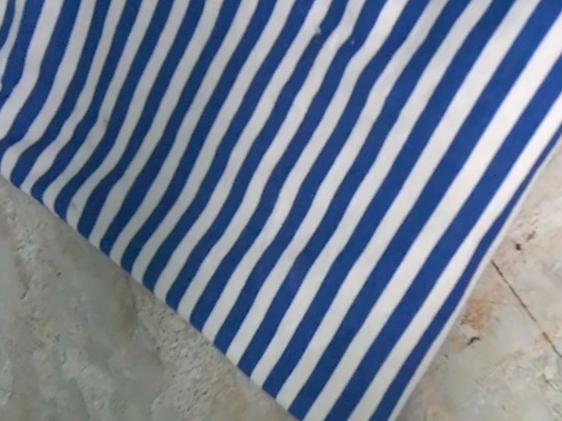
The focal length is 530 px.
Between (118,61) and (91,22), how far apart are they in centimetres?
1.5

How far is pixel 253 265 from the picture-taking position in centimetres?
16.1

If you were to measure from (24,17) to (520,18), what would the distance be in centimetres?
15.5

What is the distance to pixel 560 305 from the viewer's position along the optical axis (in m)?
0.129

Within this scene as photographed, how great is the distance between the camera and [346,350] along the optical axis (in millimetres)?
150

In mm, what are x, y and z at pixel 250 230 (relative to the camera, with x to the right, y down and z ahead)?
(-8, 6, 161)

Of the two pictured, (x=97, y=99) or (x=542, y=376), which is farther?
(x=97, y=99)

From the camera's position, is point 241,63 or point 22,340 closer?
point 241,63

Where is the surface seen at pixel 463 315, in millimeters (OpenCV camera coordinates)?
(50, 27, 138)

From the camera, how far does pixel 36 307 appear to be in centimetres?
19.5

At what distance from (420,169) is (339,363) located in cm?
5.8

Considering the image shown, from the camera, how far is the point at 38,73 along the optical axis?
188mm

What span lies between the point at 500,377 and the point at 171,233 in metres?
0.106

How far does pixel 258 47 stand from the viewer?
0.158 metres

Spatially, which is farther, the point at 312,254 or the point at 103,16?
the point at 103,16

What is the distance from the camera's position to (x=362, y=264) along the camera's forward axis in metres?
0.147

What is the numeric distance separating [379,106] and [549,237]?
0.055 m

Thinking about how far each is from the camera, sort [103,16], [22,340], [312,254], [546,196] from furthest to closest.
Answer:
[22,340], [103,16], [312,254], [546,196]

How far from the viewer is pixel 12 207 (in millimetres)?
196

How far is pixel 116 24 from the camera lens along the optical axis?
0.176 meters

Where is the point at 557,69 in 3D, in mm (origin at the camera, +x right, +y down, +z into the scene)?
(69, -32, 126)

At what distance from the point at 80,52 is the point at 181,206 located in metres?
0.058

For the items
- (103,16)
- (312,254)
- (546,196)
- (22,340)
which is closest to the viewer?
(546,196)
